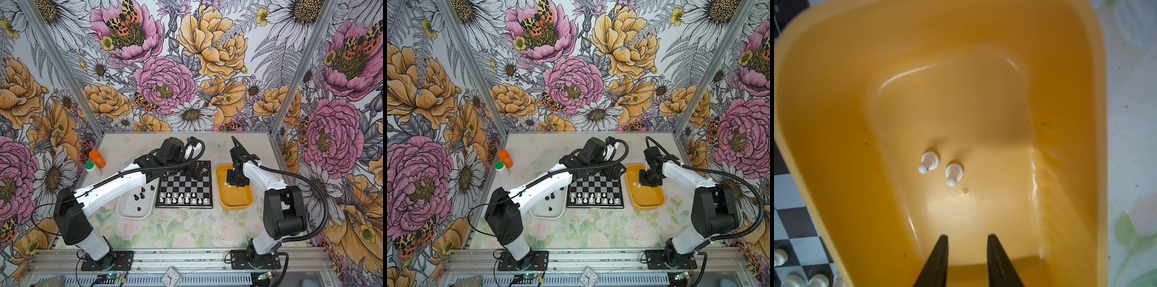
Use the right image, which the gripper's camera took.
Prompt: sideways and vertical correction to aim the gripper at the yellow tray seen at (816, 104) (inches)? Roughly is fine. Positive means left and up.
Response: [4, 3]

